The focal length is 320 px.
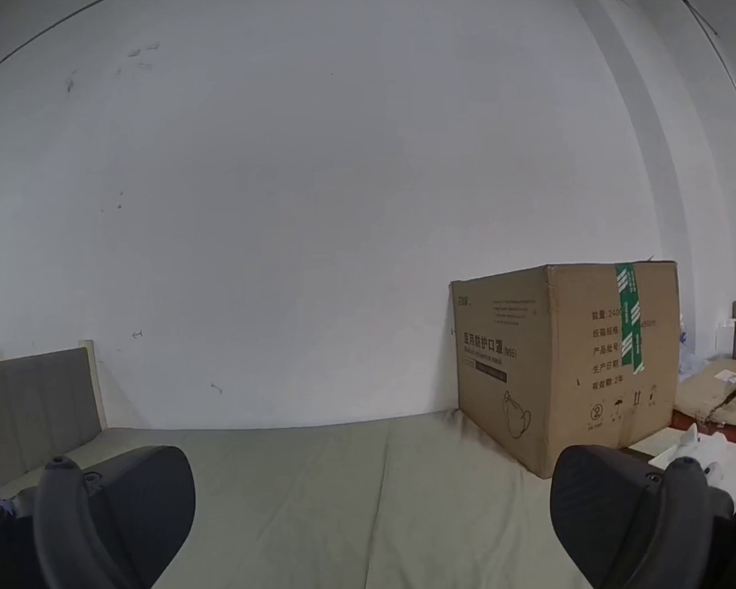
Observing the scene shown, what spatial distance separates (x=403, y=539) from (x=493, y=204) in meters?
1.222

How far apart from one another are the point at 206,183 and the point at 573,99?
189.6cm

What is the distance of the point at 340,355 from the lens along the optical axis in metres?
1.167

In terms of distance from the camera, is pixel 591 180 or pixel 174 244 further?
pixel 591 180

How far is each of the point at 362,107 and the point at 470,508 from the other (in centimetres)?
140.8

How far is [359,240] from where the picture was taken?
1.188m

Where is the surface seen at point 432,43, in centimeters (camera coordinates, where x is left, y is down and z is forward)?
(-31.8, -124.2, 125.5)

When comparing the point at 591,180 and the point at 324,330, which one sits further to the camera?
the point at 591,180

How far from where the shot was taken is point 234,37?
1153mm

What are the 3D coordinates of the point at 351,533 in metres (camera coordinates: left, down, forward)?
(0.032, 0.454, 0.502)

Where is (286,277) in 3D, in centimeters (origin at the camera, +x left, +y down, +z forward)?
(29.8, -6.2, 115.4)

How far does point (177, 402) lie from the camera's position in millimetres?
1082

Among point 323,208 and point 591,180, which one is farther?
point 591,180

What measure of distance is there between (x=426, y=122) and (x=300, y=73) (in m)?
0.598

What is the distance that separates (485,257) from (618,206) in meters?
0.923

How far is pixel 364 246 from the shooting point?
119.0cm

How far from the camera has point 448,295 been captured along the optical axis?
122.1 cm

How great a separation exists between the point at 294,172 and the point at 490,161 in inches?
32.46

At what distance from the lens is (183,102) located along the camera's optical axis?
111.9 cm

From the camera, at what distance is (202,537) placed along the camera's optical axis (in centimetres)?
45.9

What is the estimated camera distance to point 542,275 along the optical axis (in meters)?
0.634
